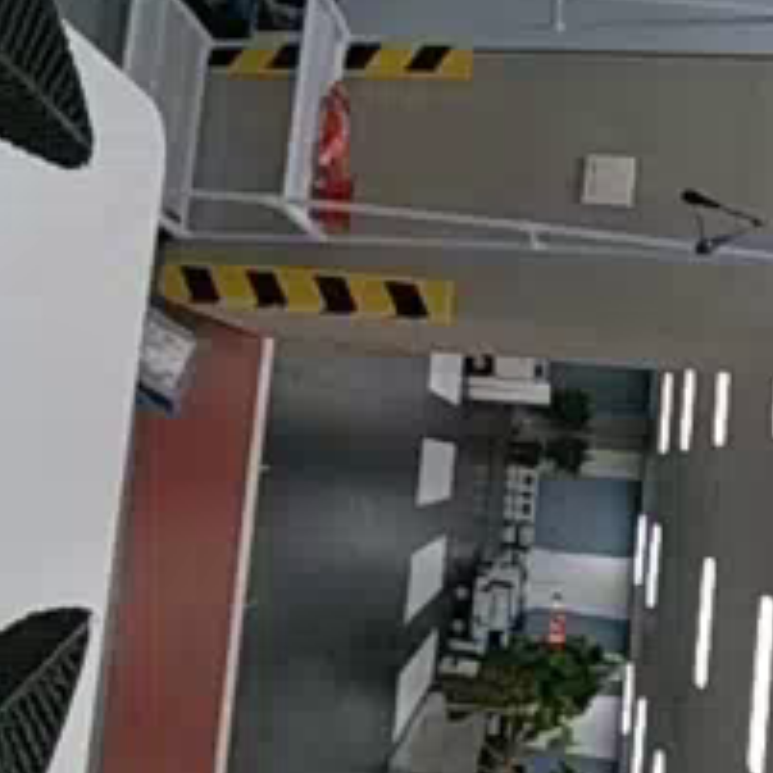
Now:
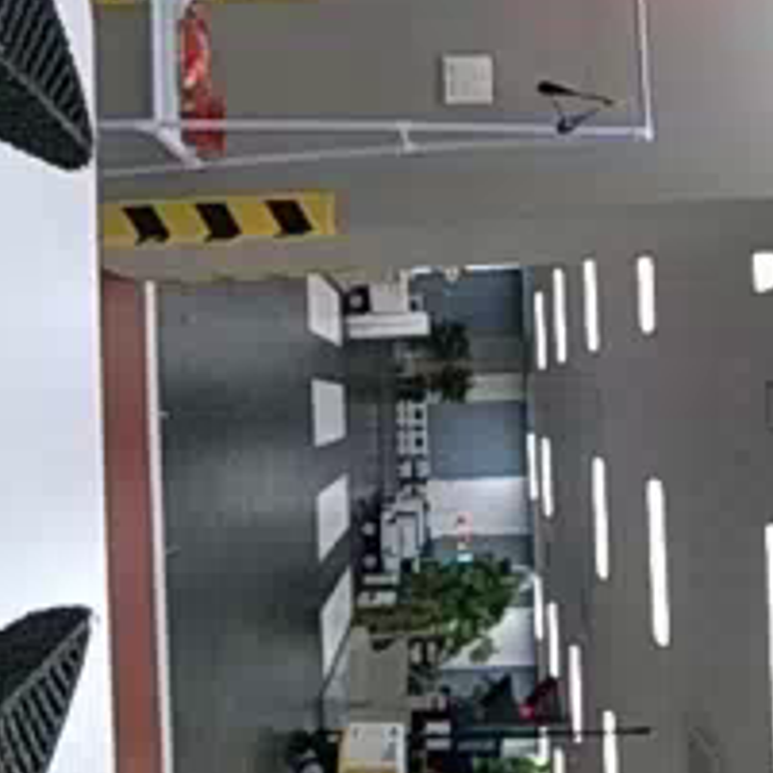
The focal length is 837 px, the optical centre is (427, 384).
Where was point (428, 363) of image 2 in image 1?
[546, 430]
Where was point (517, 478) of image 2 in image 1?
[622, 560]
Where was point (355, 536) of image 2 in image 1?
[446, 598]
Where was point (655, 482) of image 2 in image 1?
[769, 600]
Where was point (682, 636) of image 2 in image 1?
out of view
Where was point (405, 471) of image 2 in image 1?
[508, 535]
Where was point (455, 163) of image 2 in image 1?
[584, 266]
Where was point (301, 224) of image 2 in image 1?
[417, 308]
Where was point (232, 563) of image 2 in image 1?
[314, 618]
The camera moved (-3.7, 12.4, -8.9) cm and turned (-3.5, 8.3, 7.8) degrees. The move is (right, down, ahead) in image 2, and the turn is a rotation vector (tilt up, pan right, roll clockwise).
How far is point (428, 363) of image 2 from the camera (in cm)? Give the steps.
Match in image 1: (546, 430)
Lens distortion: small
Without the rotation = (546, 430) rotated by (3.5, -8.3, -7.8) degrees = (426, 370)
Shift in y = 370 - 363 = 7 px, too small to triangulate
Depth by eye ~ 962.1 cm
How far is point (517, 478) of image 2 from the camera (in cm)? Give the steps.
Match in image 1: (622, 560)
Lens distortion: small
Without the rotation = (622, 560) rotated by (3.5, -8.3, -7.8) degrees = (514, 485)
Shift in y = 485 - 478 = 7 px, too small to triangulate
Depth by eye ~ 958.2 cm
